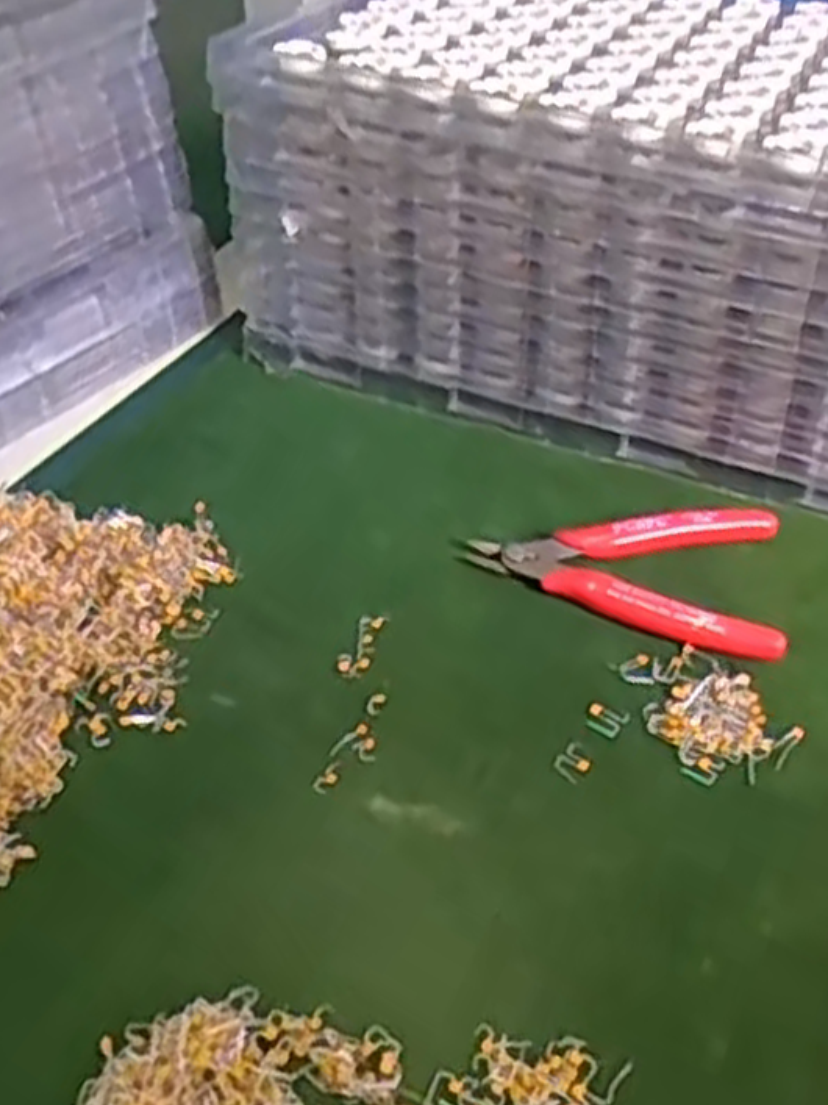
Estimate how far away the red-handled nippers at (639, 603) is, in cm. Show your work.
Endpoints: (465, 540), (770, 540)
Actual span ≈ 12.3 cm
Apparent span = 770 - 465 = 305 px
Focal length ≈ 1190 px
Depth = focal length × actual span / apparent span = 1190 × 12.3 / 305 = 48.0 cm
